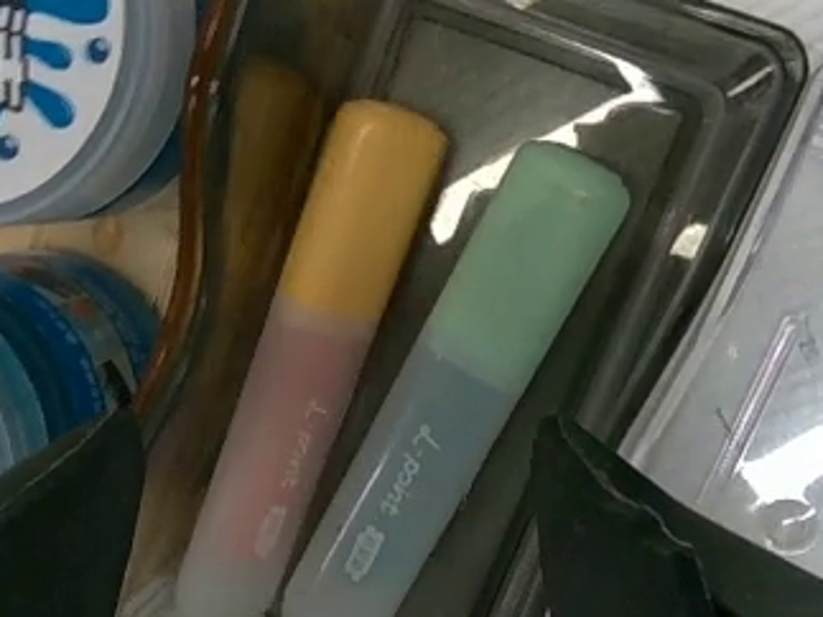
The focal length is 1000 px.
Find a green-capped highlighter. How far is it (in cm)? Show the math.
Pixel: (543, 233)
Edges: (399, 375), (501, 430)
Size in pixels = sqrt((501 - 399)**2 + (430 - 375)**2) = 116 px
Real size ~ 2.2 cm
Depth = focal length * real size / size in pixels = 1000 * 2.2 / 116 = 19.0 cm
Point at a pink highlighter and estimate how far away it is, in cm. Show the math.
Pixel: (386, 151)
Edges: (255, 349), (356, 384)
Size in pixels = sqrt((356 - 255)**2 + (384 - 349)**2) = 107 px
Real size ~ 2.2 cm
Depth = focal length * real size / size in pixels = 1000 * 2.2 / 107 = 20.6 cm
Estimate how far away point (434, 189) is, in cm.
20.7
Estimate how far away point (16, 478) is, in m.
0.117
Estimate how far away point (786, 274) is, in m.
0.194
